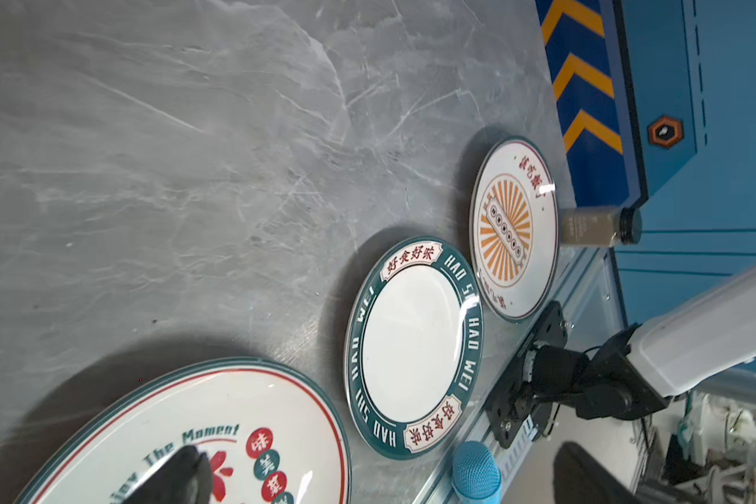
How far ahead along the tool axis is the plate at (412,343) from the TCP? 22.3 cm
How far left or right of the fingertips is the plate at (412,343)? Right 3.3 cm
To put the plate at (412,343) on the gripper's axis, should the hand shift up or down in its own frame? Down
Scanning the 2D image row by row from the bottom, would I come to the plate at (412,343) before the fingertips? No
